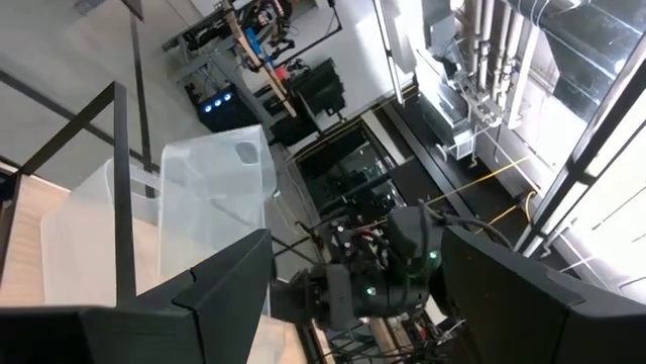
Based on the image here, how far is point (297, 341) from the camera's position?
2.534 feet

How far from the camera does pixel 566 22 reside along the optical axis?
6.638 feet

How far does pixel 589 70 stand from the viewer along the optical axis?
2100mm

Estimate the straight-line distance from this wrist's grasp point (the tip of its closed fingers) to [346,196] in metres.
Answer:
4.595

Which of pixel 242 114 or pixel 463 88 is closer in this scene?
pixel 242 114

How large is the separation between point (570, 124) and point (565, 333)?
388.3 cm

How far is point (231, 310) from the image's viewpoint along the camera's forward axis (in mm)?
74

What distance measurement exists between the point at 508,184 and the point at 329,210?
2.531 metres

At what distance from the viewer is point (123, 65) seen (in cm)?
237.2

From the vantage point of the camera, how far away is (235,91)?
318.7cm

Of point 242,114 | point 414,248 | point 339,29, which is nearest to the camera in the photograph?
point 414,248

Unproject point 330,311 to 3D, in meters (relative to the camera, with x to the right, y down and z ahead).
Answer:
(0.004, 0.117, 0.302)

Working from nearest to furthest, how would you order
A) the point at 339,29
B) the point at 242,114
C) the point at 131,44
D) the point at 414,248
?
the point at 414,248 → the point at 131,44 → the point at 242,114 → the point at 339,29

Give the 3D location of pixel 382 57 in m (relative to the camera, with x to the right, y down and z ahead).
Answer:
(0.787, -1.802, 4.593)

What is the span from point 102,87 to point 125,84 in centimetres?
28.2

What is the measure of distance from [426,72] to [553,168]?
2122mm

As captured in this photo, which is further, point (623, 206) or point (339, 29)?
point (339, 29)

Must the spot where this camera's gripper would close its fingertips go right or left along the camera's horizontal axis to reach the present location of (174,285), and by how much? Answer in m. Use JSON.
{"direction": "left", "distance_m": 0.041}

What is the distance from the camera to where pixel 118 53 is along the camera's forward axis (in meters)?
2.397

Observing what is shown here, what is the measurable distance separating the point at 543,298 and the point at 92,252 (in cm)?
39.7

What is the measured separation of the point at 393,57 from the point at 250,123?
2.329 m

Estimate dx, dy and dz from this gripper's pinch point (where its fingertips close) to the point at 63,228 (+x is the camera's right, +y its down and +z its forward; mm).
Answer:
(-271, 23, 211)

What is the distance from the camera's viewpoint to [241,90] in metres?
3.226

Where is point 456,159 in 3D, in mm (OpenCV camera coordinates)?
(1893, -377, 4732)

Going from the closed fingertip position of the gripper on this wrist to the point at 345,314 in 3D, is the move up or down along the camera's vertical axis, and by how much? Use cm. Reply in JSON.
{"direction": "down", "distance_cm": 10.1}

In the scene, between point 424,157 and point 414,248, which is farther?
point 424,157

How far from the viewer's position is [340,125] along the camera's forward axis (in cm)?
498.6
